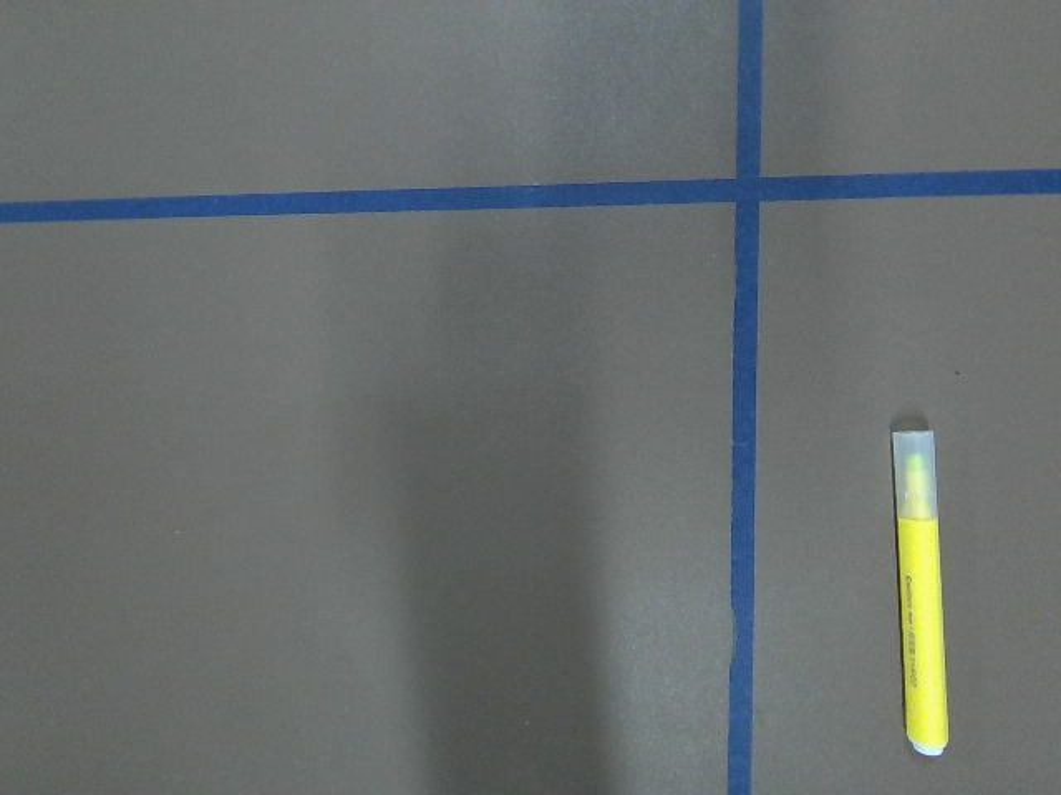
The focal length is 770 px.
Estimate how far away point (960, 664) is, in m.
0.33
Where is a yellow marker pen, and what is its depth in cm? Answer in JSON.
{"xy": [924, 597], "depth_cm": 31.9}
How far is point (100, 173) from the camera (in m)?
0.37
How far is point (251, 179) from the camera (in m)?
0.36
